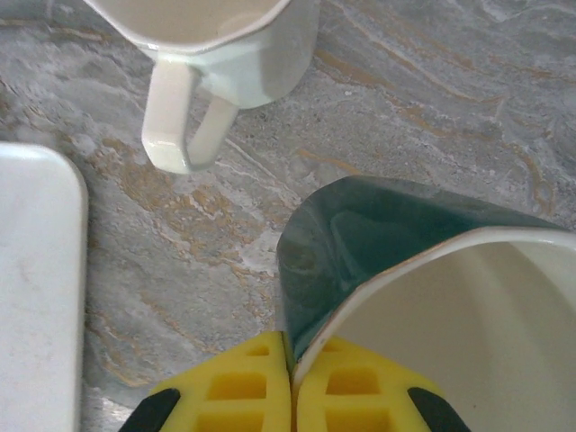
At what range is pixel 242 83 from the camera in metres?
0.14

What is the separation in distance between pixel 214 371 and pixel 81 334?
0.20 meters

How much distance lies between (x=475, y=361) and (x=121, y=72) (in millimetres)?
248

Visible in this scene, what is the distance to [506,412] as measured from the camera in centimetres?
11.9

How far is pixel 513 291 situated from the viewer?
0.381 ft

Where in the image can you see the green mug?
[378,229]

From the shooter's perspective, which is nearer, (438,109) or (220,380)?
(220,380)

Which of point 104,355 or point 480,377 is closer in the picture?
point 480,377

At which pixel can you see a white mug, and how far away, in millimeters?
[225,45], 108 millimeters

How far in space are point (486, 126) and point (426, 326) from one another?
0.14 meters

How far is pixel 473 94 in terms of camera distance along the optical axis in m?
0.21

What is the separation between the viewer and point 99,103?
0.23 metres

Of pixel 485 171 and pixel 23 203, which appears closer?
pixel 485 171

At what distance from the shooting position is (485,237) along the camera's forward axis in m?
0.07

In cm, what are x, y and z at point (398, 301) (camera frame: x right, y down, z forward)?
(4.0, 3.1, 13.0)

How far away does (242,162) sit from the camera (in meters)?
0.22

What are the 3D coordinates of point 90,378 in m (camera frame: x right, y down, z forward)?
(-0.132, 0.108, 0.232)

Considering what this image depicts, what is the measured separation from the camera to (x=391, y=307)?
130 millimetres

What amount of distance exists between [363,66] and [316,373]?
0.19 metres
